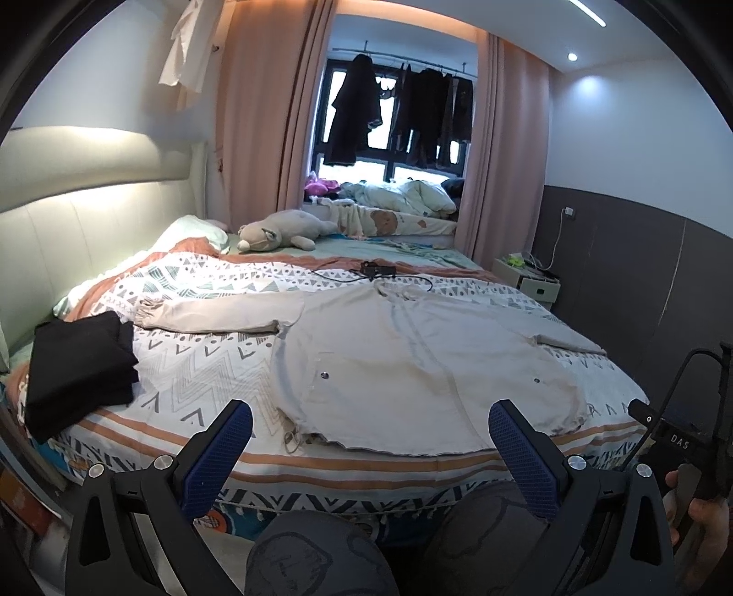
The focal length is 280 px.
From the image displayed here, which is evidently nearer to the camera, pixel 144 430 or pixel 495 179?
pixel 144 430

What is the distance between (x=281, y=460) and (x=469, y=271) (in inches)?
52.28

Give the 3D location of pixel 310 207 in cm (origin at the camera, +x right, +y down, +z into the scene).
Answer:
(-41.1, -78.9, 188.2)

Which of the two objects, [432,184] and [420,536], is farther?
[432,184]

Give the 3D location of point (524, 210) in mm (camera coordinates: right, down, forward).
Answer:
(1281, -886, 1939)

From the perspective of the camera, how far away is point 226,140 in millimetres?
1459

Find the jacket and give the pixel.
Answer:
[412, 358]

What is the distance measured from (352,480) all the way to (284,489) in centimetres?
9.6

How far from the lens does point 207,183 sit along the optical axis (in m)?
1.621

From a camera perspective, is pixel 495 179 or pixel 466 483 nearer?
pixel 466 483

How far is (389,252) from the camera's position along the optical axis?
1614 millimetres

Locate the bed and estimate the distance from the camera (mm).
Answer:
[193,367], 453 mm

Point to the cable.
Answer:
(341, 280)

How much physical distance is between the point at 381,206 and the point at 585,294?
1689 millimetres

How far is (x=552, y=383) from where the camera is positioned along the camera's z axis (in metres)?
0.552

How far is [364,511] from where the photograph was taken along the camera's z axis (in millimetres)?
369

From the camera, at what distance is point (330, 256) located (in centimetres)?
141.9

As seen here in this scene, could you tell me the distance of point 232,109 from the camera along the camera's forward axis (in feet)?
4.491

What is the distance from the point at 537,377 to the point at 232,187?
200.0cm

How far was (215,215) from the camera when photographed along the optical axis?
5.641 feet
